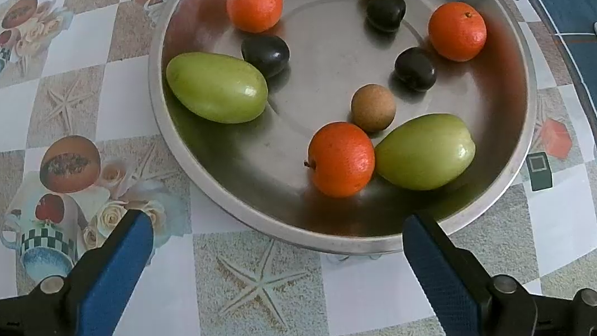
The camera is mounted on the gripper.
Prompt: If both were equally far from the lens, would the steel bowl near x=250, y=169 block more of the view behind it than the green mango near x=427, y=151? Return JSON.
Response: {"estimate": "yes"}

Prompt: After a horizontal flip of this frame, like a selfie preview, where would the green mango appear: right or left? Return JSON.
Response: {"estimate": "left"}

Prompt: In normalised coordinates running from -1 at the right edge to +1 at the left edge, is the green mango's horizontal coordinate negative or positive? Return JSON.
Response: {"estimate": "negative"}

